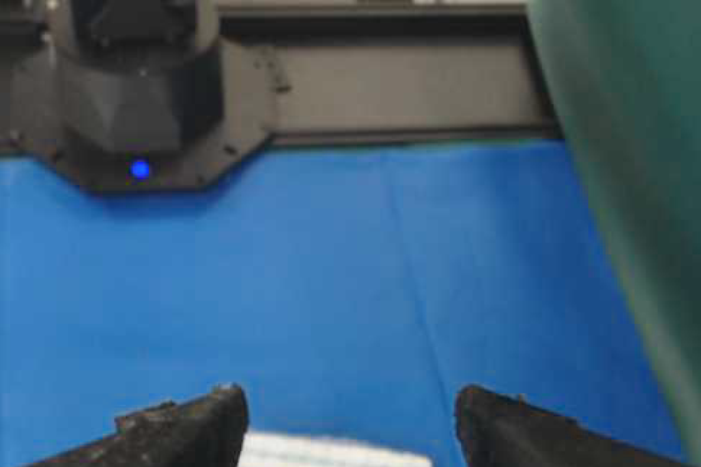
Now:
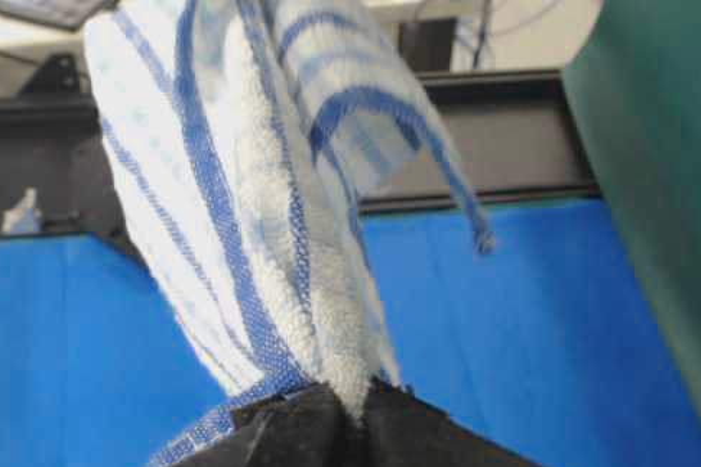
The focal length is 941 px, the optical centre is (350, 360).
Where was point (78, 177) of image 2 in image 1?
[19, 96]
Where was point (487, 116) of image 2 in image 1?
[449, 49]
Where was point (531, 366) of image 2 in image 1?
[485, 309]
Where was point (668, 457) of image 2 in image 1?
[618, 404]
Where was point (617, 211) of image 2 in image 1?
[577, 154]
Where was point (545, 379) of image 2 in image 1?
[499, 323]
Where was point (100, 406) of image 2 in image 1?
[39, 339]
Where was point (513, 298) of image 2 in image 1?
[469, 239]
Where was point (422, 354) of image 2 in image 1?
[375, 294]
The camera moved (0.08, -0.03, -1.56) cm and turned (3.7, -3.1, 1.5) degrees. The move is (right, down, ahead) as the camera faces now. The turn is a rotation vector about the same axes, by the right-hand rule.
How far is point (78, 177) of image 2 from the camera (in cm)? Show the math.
Match in image 1: (19, 96)
Lens distortion: small
With the camera's turn undone = (19, 96) rotated by (-3.7, 3.1, -1.5) degrees = (74, 172)
Shift in y = 172 - 177 = -5 px, too small to triangulate
Estimated depth: about 74.2 cm
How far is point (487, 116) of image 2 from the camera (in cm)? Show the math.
Match in image 1: (449, 49)
Lens distortion: small
With the camera's turn undone = (449, 49) rotated by (-3.7, 3.1, -1.5) degrees = (491, 110)
Shift in y = 110 - 116 = -6 px, too small to triangulate
Estimated depth: about 82.6 cm
